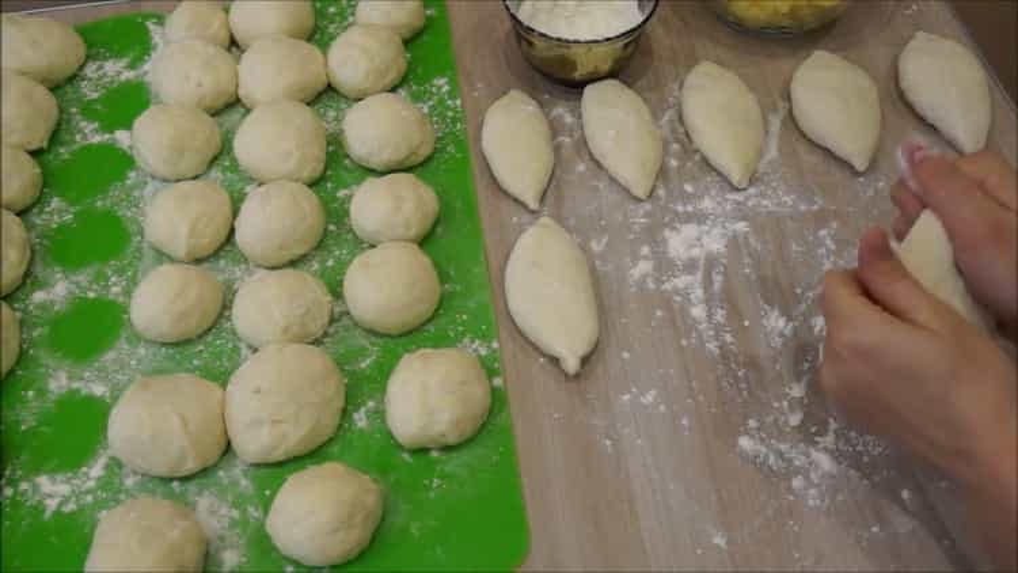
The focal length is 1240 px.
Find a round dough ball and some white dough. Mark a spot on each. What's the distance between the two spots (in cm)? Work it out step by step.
Round dough ball: pixel (284, 402), depth ≈ 74.1 cm
White dough: pixel (553, 293), depth ≈ 79.6 cm
Gap in the image plane ≈ 17.5 cm
Depth gap = 79.6 − 74.1 = 5.5 cm
Straight-line distance = √(gap in the image plane² + depth gap²) = √(17.5² + 5.5²) = 18.3 cm
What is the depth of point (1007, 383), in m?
0.628
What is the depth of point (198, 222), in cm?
81.3
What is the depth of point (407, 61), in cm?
93.2
